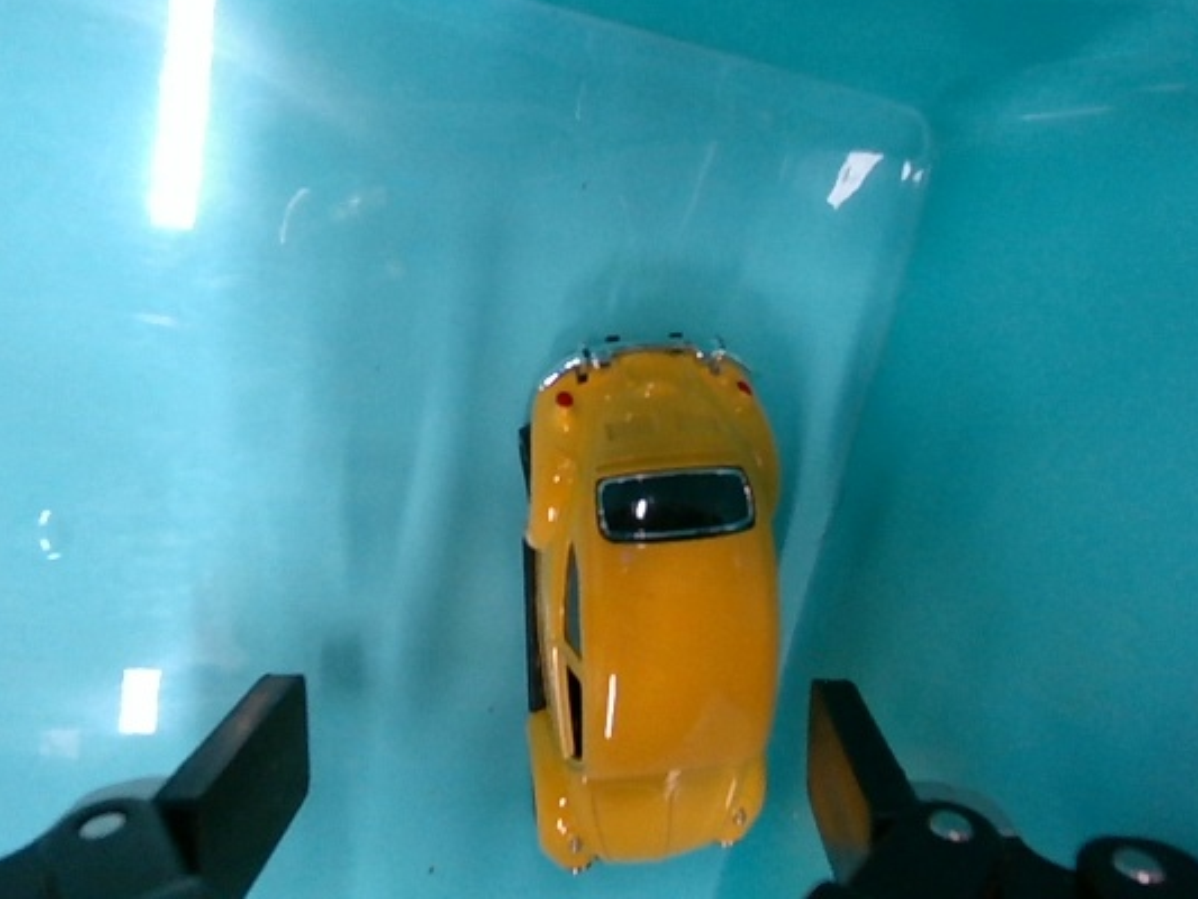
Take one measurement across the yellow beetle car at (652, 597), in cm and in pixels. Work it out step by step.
Physical size ≈ 9.0 cm
Edge pixels: (648, 346), (657, 858)
Size in the image = sqrt((657 - 648)^2 + (858 - 346)^2) = 512 px
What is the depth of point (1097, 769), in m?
0.116
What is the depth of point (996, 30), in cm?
12.1
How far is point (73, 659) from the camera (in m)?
0.157
